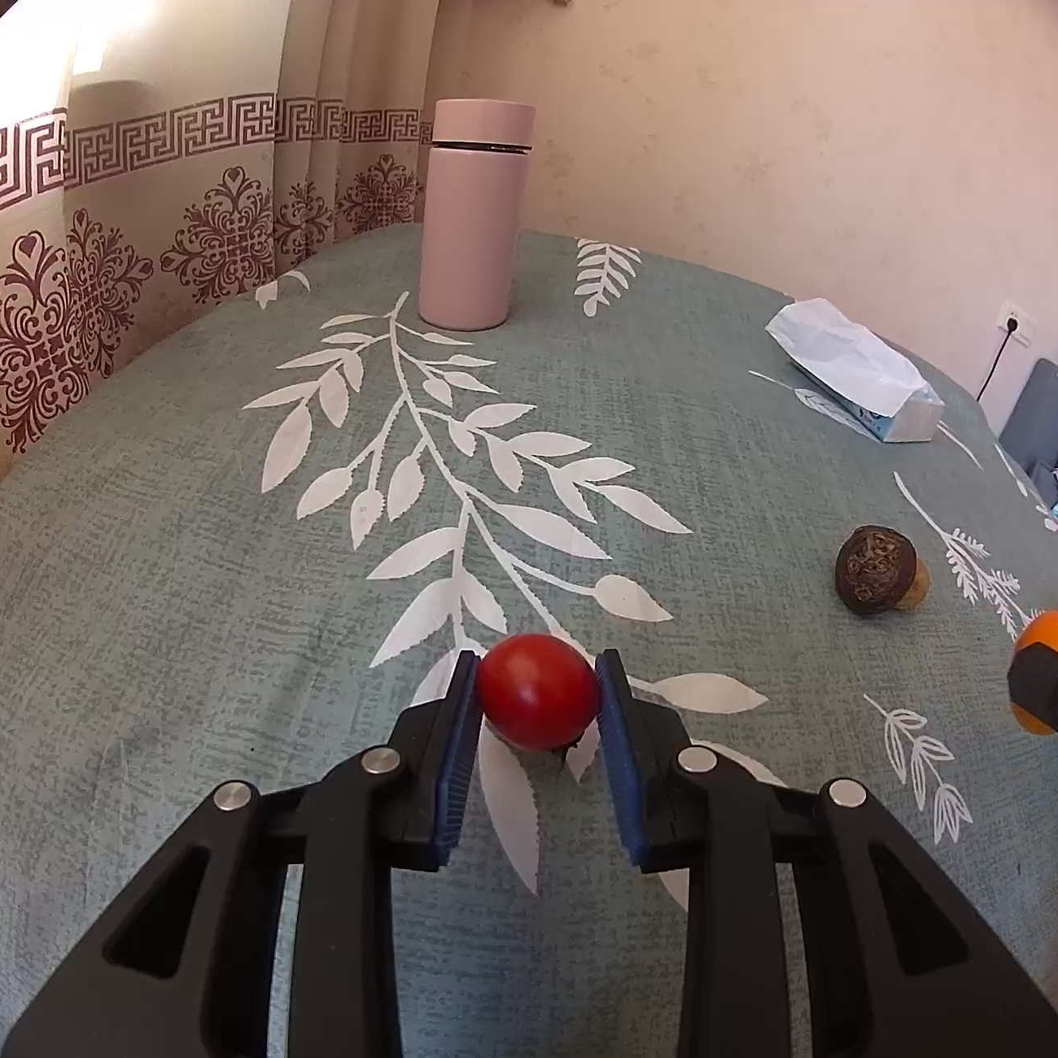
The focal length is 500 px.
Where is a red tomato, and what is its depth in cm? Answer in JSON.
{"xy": [536, 688], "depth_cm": 10.5}
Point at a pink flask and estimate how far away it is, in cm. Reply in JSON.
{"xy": [483, 137], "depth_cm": 22.5}
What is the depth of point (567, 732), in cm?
10.8
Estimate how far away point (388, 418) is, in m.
0.23
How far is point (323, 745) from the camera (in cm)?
12.0
